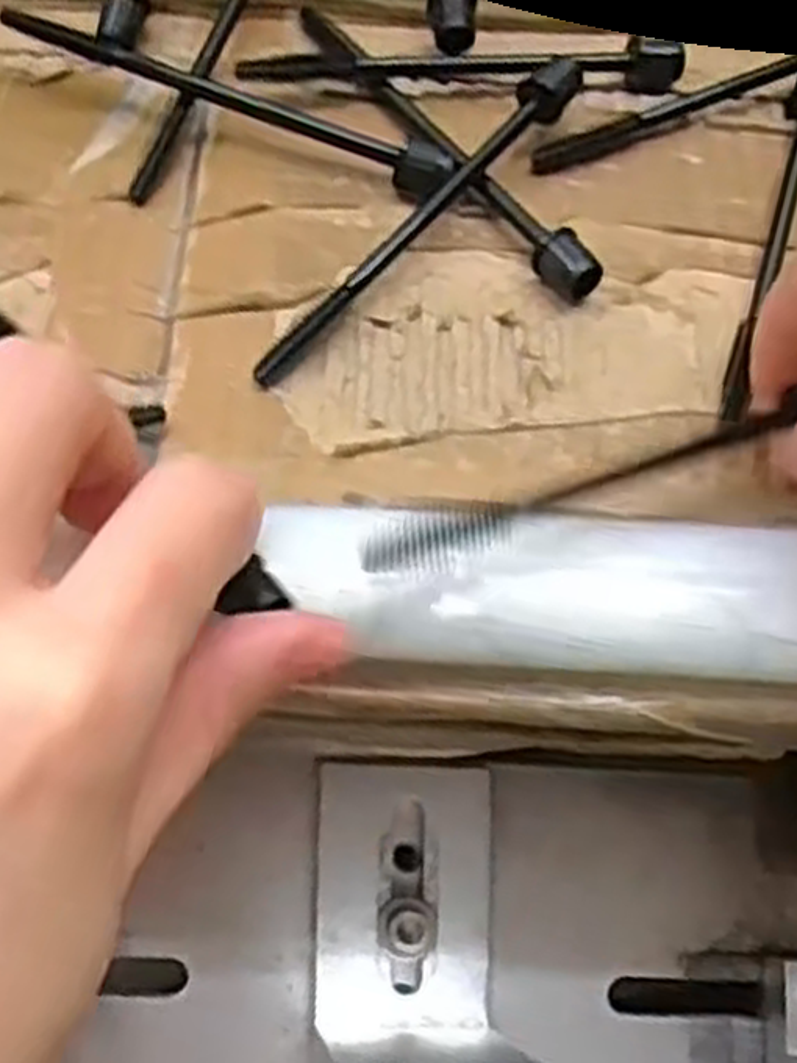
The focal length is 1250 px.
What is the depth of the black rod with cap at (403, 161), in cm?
26.8
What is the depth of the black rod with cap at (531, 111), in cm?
25.1
